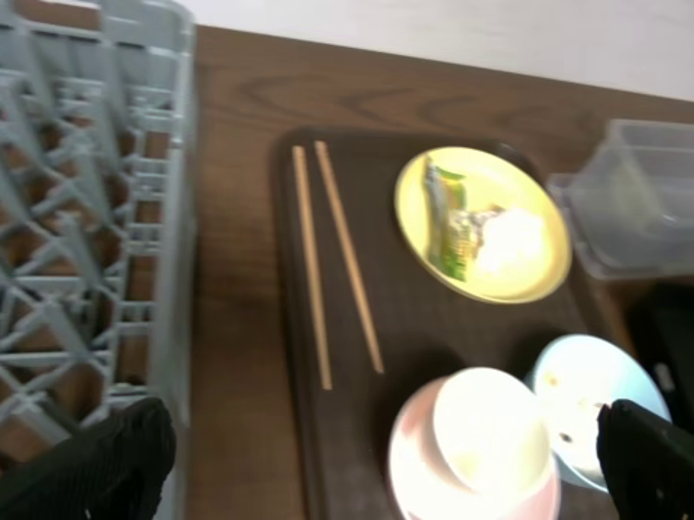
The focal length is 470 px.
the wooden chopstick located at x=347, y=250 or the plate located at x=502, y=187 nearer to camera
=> wooden chopstick
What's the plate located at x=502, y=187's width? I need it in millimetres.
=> 187
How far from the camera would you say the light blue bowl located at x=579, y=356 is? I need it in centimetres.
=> 40.4
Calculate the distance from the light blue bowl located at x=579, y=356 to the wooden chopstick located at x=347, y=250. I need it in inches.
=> 8.7
